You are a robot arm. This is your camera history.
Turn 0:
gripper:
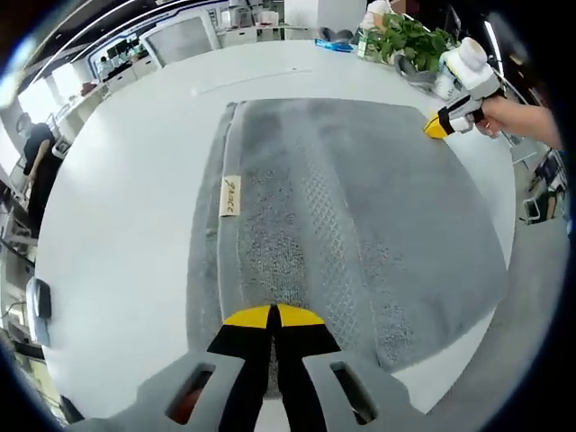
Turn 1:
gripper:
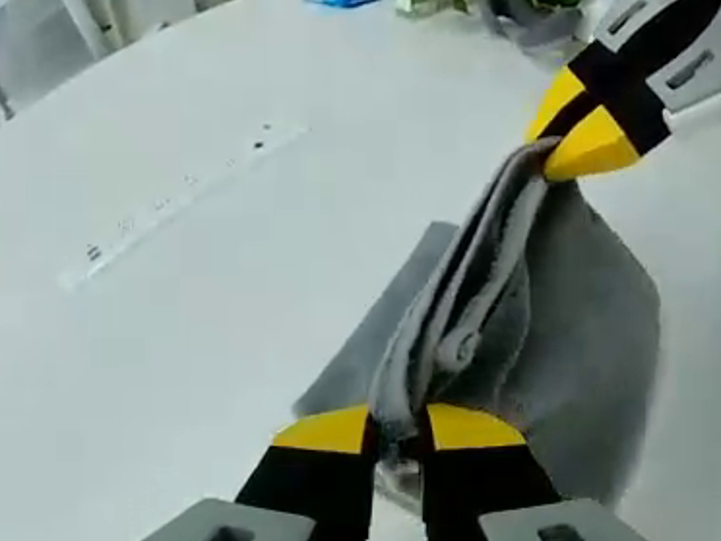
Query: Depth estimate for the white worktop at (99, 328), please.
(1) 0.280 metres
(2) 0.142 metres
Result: 1
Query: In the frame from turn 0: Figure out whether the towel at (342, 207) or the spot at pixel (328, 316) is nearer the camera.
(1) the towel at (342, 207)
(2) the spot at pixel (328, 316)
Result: 2
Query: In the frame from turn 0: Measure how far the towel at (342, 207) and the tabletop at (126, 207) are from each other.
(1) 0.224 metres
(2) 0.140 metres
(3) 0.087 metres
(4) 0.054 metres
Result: 1
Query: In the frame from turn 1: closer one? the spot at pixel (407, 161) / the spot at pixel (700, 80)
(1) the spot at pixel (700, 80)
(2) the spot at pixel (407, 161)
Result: 1
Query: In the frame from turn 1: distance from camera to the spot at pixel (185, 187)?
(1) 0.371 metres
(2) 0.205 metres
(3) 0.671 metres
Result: 1
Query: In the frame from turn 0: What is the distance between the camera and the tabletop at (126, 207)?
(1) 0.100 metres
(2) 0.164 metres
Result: 2
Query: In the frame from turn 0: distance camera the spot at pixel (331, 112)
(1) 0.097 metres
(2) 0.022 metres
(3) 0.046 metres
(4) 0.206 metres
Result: 4
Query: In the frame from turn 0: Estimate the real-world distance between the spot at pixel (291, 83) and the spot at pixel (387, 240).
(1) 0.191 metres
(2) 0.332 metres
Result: 2
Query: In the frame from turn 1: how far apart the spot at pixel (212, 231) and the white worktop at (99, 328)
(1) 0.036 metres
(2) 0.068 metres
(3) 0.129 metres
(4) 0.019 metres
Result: 3
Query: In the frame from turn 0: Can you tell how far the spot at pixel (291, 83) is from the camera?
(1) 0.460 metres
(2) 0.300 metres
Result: 2
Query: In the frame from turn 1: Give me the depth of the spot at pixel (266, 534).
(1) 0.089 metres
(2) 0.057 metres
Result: 2
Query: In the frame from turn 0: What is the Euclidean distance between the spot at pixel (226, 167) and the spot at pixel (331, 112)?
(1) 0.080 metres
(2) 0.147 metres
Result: 2
